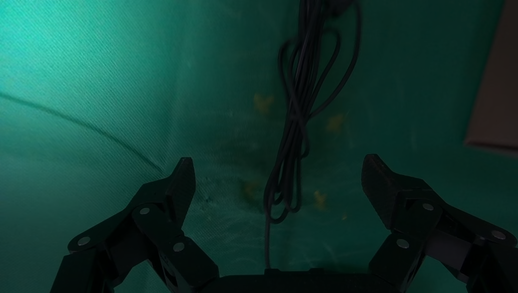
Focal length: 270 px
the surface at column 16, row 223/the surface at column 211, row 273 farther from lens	the surface at column 16, row 223
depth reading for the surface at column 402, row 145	207mm
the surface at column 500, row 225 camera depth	243mm
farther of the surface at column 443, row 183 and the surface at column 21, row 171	the surface at column 443, row 183
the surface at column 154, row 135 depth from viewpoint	167mm
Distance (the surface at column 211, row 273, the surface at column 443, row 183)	225mm
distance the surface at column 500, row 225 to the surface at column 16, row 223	379mm
